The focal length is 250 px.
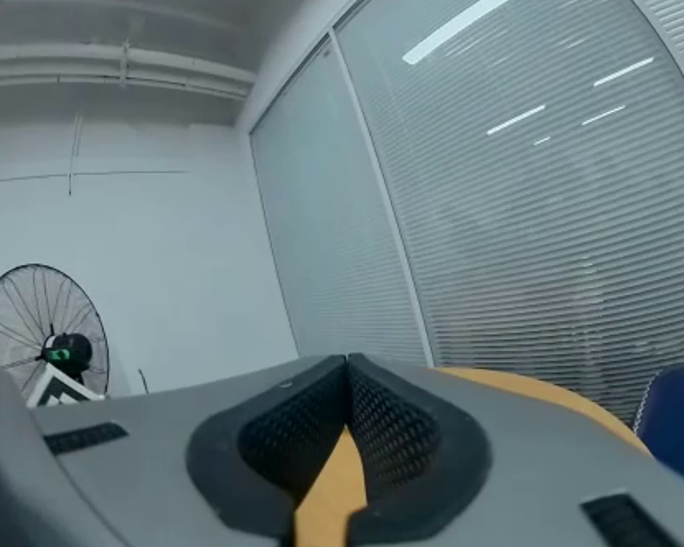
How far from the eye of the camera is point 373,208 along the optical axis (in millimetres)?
1063

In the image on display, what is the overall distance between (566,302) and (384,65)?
113.6cm

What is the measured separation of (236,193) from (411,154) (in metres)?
1.540

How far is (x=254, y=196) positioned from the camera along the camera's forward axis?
6.305 ft

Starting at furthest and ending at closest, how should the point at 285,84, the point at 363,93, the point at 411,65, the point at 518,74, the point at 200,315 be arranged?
the point at 200,315
the point at 285,84
the point at 363,93
the point at 411,65
the point at 518,74

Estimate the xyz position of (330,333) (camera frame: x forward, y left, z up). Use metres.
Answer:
(1.505, 0.070, -0.364)

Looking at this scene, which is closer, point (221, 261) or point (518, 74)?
point (518, 74)

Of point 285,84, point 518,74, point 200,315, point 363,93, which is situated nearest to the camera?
point 518,74

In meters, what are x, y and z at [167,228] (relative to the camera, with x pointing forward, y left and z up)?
(1.564, 1.259, 0.286)

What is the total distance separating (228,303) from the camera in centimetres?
171.5

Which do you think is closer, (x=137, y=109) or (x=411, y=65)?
(x=411, y=65)

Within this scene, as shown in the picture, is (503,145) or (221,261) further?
(221,261)

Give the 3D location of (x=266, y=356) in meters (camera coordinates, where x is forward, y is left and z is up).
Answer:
(1.788, 0.552, -0.619)

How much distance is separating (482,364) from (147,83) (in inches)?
104.34

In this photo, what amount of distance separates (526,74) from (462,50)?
0.255 metres

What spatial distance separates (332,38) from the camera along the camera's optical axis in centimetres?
96.8

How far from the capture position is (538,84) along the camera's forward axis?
18.87 inches

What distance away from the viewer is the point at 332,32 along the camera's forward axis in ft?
3.147

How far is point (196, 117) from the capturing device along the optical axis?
5.849 feet

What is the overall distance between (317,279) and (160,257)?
1.112 m

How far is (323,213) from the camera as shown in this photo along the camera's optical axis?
1.323 metres

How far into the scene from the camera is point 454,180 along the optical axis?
2.542 ft

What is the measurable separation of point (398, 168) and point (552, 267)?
66.5 cm
